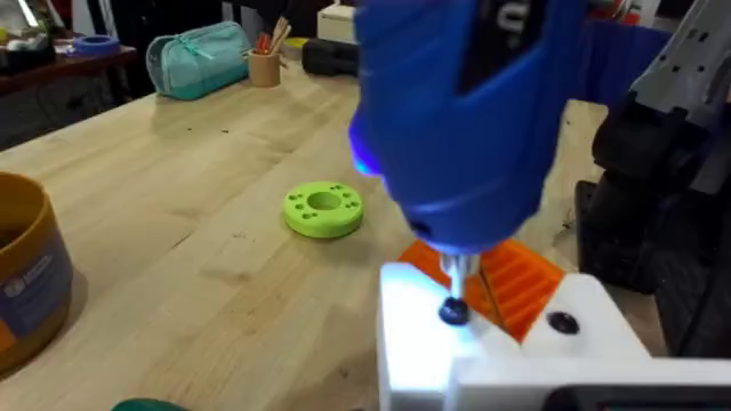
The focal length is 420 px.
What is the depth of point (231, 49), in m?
0.77
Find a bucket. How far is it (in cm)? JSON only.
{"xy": [23, 274], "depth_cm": 27.1}
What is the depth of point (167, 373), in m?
0.30
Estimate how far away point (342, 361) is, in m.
0.32
